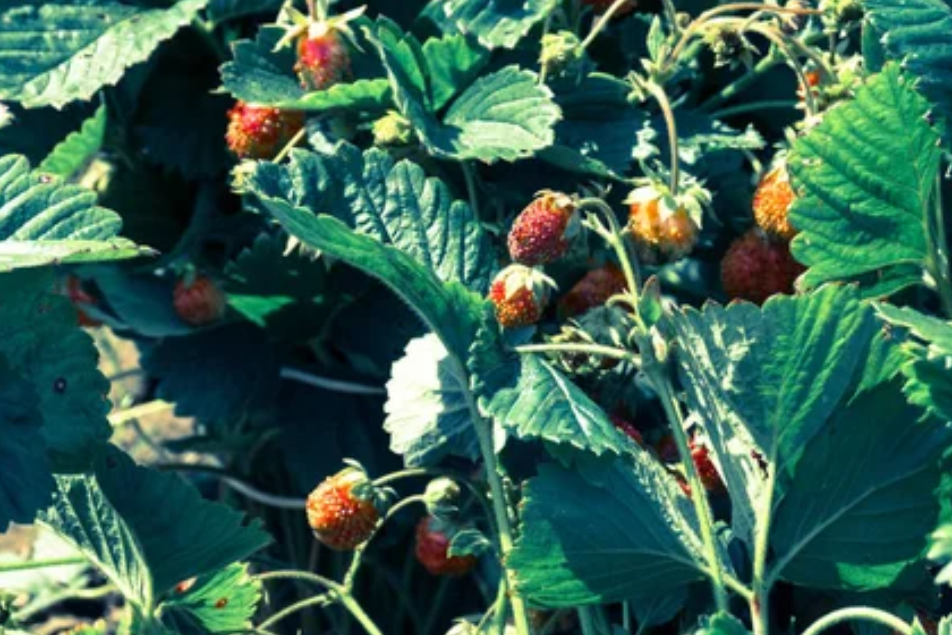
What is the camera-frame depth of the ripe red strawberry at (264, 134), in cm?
69.1
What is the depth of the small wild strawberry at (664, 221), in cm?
61.5
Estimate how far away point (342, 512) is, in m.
0.632
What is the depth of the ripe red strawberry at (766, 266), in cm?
65.1
